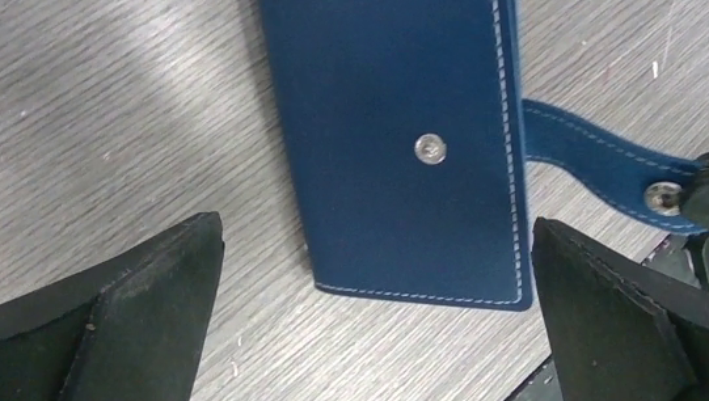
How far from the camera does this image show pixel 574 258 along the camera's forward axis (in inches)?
4.63

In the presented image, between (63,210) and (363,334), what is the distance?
0.390 feet

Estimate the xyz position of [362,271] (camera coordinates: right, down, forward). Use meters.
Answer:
(0.003, 0.023, 0.191)

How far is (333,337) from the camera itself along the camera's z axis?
22.3 cm

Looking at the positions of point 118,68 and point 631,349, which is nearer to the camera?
point 631,349

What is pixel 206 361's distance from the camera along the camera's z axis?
0.20m

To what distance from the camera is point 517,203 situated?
0.517 feet

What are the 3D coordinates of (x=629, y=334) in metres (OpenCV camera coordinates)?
(0.045, 0.022, 0.092)

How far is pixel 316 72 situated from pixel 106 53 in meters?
0.06

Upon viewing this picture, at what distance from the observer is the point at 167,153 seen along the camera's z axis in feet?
0.57

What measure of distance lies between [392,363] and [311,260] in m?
0.07

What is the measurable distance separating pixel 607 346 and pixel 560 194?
0.555 feet

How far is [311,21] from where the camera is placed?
0.16m

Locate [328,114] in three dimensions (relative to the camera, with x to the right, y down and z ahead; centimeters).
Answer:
(-0.8, -2.6, 17.1)

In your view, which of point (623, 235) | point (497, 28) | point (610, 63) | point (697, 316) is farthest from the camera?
point (623, 235)

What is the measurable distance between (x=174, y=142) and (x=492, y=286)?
0.11 m

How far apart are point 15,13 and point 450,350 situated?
20.4cm

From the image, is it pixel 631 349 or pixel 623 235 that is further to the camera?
pixel 623 235

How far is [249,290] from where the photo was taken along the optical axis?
20.1cm

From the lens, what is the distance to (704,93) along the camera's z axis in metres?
0.29

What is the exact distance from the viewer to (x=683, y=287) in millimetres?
94

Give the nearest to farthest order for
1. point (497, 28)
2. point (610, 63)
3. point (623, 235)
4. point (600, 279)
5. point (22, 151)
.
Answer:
point (600, 279)
point (497, 28)
point (22, 151)
point (610, 63)
point (623, 235)

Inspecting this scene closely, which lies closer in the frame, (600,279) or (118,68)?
(600,279)
